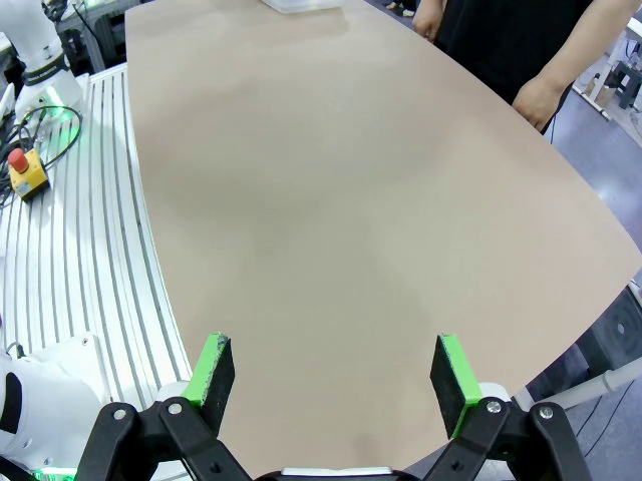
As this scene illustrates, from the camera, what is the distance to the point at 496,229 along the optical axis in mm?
393

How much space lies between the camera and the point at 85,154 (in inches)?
25.28

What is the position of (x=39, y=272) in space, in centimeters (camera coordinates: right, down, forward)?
(-48.8, 3.9, 49.0)

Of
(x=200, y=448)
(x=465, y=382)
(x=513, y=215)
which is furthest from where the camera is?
(x=513, y=215)

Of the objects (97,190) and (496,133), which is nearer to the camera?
(496,133)

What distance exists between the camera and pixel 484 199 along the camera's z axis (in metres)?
0.417

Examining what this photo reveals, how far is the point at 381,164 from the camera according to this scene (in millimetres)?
438

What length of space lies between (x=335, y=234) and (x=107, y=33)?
2397 millimetres

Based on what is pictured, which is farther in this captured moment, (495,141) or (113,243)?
(113,243)

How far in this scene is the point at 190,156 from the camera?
1.423 feet

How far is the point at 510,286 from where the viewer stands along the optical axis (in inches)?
13.90

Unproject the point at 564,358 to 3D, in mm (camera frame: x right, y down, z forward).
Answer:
(910, 409, 1102)

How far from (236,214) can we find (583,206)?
0.475 m

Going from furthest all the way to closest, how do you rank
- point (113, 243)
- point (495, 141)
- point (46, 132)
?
point (46, 132)
point (113, 243)
point (495, 141)

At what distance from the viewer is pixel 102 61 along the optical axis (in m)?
1.554

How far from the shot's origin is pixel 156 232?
0.369m

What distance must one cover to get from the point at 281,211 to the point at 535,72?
0.655 m

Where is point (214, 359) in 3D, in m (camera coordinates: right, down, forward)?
(-0.036, 0.037, 0.114)

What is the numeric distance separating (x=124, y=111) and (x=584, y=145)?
2.640m

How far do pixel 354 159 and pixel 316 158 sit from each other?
1.87 inches

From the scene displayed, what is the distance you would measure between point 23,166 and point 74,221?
0.597 feet

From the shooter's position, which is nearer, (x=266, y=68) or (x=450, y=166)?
(x=450, y=166)

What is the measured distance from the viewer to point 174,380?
0.421 m
